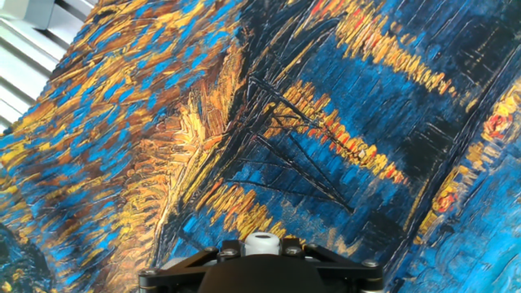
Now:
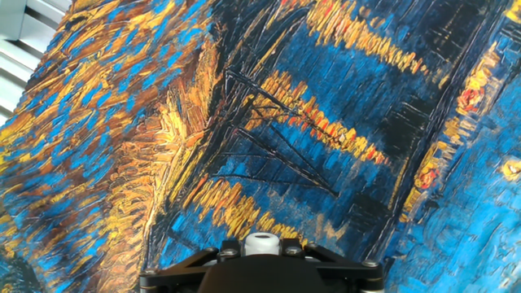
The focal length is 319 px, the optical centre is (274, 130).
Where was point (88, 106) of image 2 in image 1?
[110, 100]
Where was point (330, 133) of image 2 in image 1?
[349, 147]
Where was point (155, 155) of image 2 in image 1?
[172, 154]
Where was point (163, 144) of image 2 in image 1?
[181, 145]
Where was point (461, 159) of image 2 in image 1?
[482, 185]
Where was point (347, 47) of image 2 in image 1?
[374, 62]
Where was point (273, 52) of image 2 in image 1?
[299, 61]
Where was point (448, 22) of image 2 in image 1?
[482, 44]
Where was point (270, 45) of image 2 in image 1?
[296, 54]
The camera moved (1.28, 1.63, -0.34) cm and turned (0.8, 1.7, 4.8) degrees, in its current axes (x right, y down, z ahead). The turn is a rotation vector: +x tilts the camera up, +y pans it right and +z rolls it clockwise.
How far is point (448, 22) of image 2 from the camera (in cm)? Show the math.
In image 1: (482, 44)
Lens distortion: too large to triangulate
Depth by eye ≈ 39.4 cm
